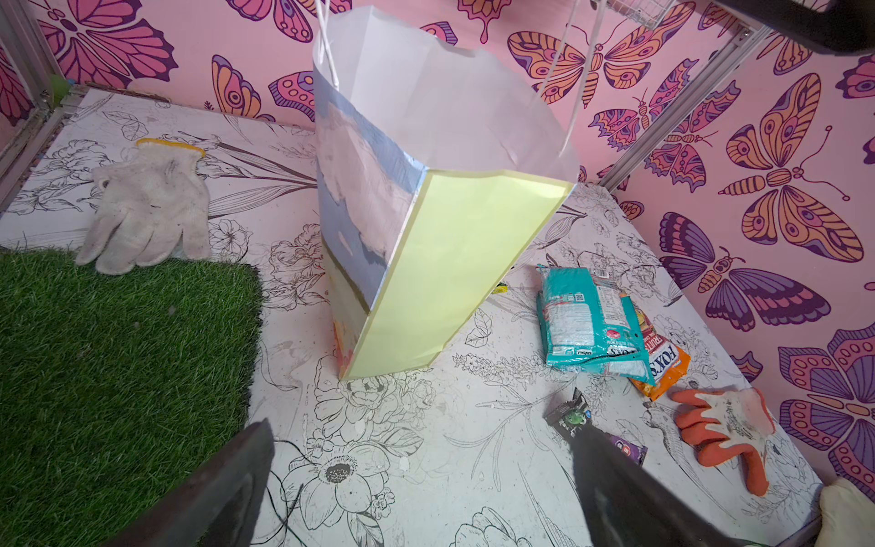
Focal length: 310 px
Robot self-check: advance 8cm in gripper direction; still short of the paper bag at (450,265)?
a: Yes b: No
a
How far left or right of the fingertips is the paper bag at (450,265)?
a: left by 2.5cm b: right by 2.5cm
b
